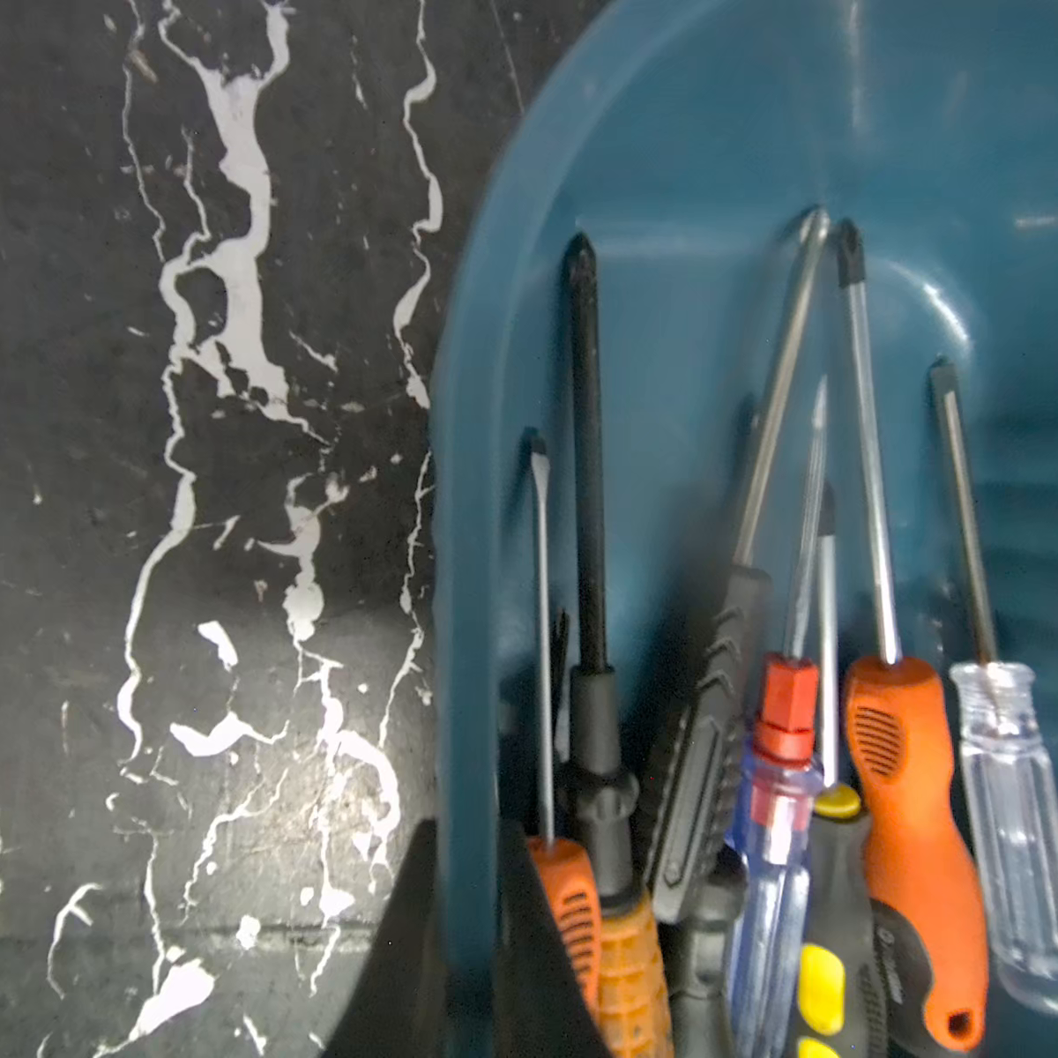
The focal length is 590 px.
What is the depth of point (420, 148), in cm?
12.4
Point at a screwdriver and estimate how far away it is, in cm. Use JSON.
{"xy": [1016, 831], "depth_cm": 12.8}
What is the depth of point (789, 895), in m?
0.129
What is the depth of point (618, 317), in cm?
12.6
